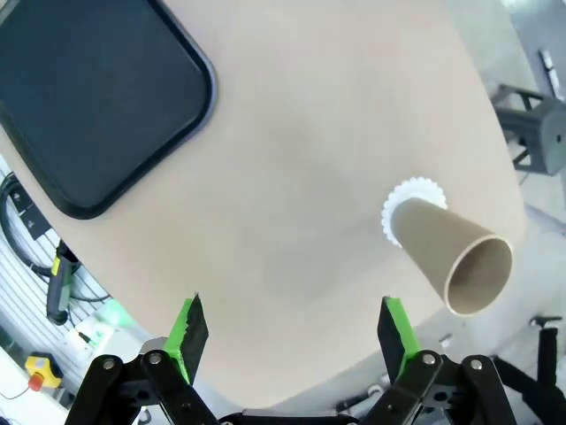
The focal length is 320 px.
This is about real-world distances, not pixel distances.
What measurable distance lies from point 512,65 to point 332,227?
5.095 feet

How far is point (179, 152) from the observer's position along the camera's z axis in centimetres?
35.1

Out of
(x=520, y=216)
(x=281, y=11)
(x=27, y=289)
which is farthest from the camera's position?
(x=27, y=289)

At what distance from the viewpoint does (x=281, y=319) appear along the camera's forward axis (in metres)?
0.446

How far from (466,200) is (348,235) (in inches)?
7.30

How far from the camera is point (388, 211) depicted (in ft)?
1.318

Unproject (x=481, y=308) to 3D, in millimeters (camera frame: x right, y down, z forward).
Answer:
(201, 87, 274)

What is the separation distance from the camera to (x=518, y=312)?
1.561 m

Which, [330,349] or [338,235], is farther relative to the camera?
[330,349]

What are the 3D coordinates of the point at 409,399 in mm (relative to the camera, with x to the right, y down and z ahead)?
(34, 48, 72)

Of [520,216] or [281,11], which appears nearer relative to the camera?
[281,11]

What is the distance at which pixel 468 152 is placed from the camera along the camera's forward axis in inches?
15.14

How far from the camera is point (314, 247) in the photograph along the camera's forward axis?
0.410 meters

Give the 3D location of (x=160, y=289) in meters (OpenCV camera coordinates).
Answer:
(-0.169, 0.091, 0.410)

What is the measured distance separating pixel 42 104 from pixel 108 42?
4.73 inches

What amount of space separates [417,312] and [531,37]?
1.709 metres

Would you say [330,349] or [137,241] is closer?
[137,241]

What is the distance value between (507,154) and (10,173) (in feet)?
2.865

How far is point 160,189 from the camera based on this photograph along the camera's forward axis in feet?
1.192

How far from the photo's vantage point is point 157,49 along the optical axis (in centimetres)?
30.3

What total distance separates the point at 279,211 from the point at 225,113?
0.434 ft

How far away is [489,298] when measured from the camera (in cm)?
27.6

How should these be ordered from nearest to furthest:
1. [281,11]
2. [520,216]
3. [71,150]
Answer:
[281,11] → [71,150] → [520,216]
